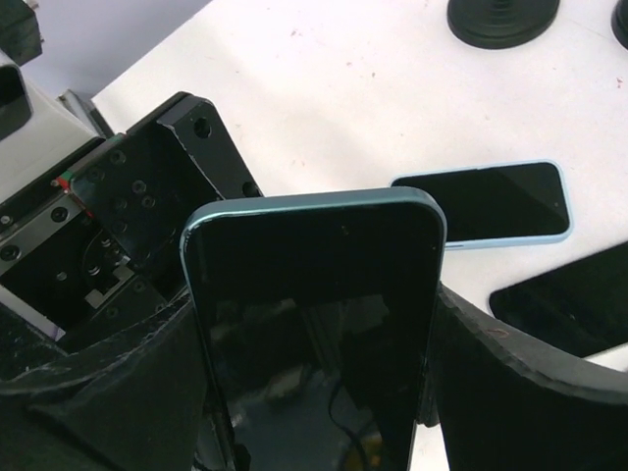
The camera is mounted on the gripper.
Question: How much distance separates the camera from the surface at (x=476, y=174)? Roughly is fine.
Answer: approximately 39 centimeters

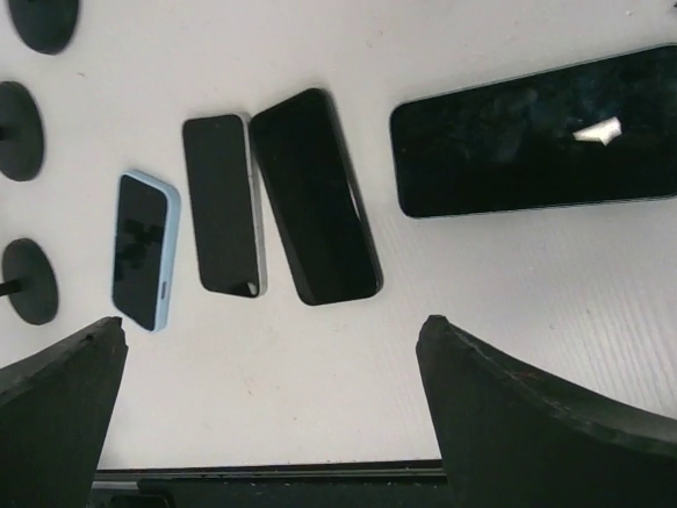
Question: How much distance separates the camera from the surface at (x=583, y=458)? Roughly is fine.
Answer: approximately 7 centimeters

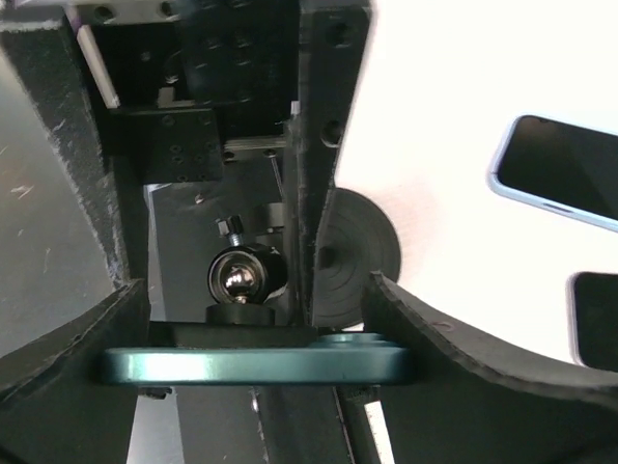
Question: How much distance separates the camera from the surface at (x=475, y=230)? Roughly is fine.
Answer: approximately 37 centimeters

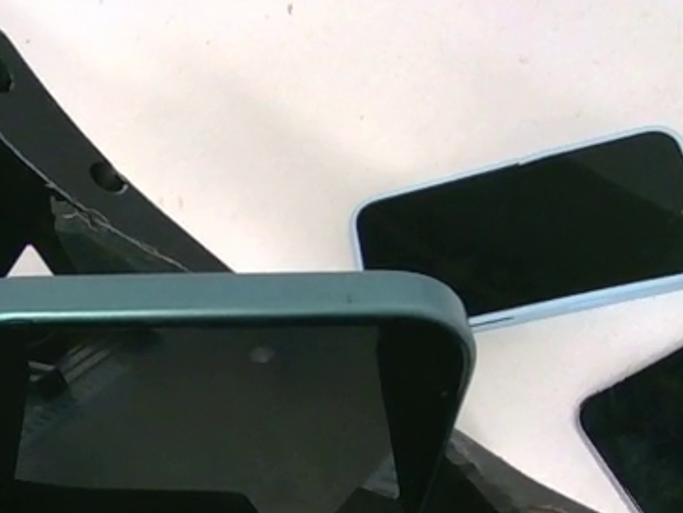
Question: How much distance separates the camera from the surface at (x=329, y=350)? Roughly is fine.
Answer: approximately 11 centimeters

